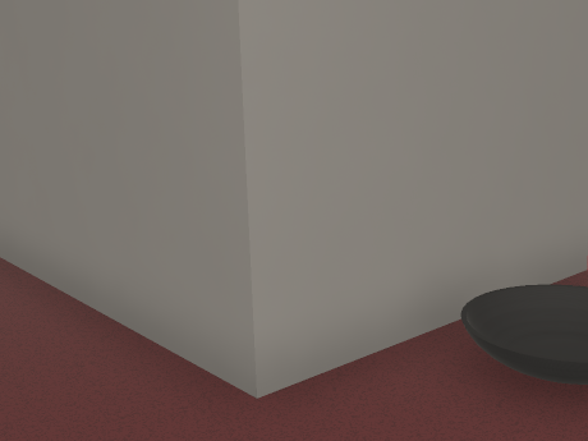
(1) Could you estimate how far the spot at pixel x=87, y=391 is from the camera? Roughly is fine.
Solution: 443 millimeters.
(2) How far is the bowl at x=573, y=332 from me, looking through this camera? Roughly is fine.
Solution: Maybe 483 millimeters.
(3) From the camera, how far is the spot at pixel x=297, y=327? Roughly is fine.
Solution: Its depth is about 437 millimeters.
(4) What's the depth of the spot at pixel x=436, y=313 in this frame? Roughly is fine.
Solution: It's 508 millimeters away.
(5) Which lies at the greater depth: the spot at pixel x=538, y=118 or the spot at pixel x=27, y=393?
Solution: The spot at pixel x=538, y=118 is further.
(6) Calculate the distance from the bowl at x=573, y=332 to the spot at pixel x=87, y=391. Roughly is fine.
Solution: My estimate is 274 millimeters.
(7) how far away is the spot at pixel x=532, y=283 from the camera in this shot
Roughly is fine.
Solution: It's 568 millimeters away.
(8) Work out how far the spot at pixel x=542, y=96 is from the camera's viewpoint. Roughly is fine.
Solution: I'd estimate 539 millimeters.
